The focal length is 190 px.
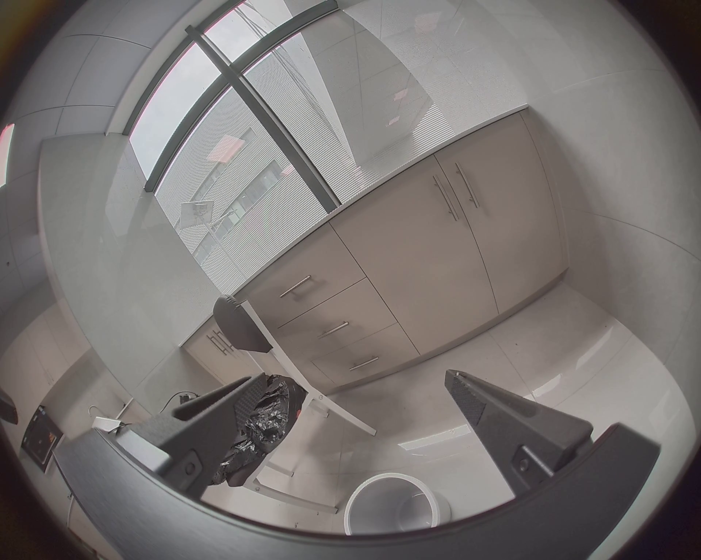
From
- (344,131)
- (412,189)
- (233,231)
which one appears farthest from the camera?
(233,231)

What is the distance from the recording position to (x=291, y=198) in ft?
3.293

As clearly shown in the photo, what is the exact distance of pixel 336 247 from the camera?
599 millimetres

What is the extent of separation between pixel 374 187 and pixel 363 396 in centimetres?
95.5

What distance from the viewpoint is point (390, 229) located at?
560mm

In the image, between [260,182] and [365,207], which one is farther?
[260,182]

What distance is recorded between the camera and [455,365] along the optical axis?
2.397 ft

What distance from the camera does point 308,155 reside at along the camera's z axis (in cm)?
90.3

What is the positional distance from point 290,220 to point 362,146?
58.0cm

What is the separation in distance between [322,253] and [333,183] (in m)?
0.560

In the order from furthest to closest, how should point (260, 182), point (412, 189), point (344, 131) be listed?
point (260, 182), point (344, 131), point (412, 189)

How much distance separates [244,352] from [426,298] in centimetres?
89.6

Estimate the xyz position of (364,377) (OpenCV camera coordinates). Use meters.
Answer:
(0.066, 0.476, 0.855)

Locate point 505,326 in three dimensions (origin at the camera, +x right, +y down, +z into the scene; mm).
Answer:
(709, 211, 700)

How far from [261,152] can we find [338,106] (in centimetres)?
50.2

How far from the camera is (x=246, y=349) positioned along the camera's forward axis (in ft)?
1.930

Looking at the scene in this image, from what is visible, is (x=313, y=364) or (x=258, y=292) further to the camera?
(x=313, y=364)

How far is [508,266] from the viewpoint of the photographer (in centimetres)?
55.8

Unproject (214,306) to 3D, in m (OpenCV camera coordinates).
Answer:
(-0.484, 0.096, 0.582)

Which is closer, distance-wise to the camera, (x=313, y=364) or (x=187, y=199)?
(x=313, y=364)

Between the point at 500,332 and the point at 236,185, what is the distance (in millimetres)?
1656

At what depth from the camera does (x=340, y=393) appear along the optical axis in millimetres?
998

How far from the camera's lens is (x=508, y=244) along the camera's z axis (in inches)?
20.74
